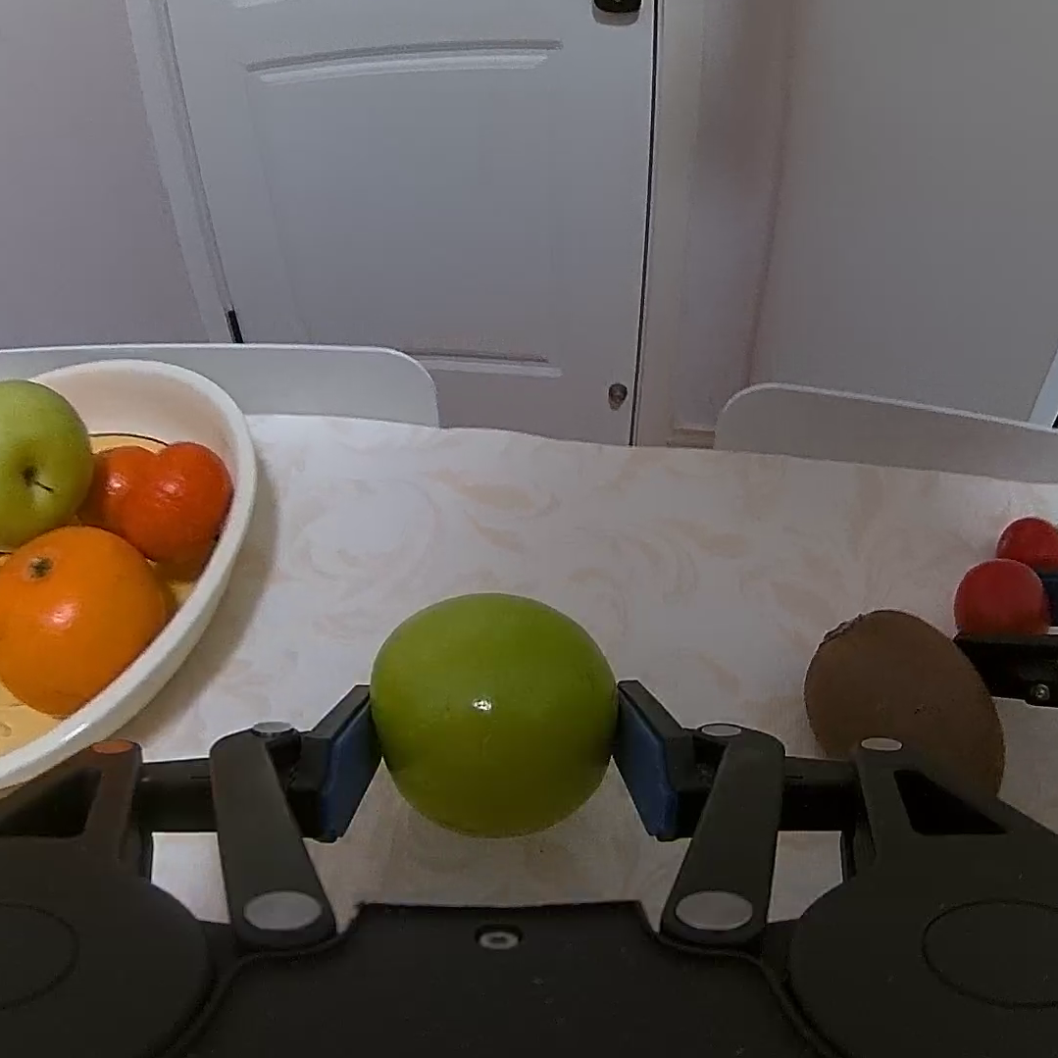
Sliding the tangerine seen at (165,499) away from the kiwi? Push it left or right, as the camera sees it? Answer: left
If the green apple stays put and the tangerine seen at (165,499) is nudged so they touch, which way is the tangerine seen at (165,499) nudged, left or right, as the camera sees it? Answer: right
Looking at a transparency of this image from its reverse side, is the kiwi to the right or left? Answer: left
For the tangerine seen at (165,499) and the green apple to be equally far from the camera by moving only the green apple, should the green apple go toward the camera or away from the camera? Answer: away from the camera
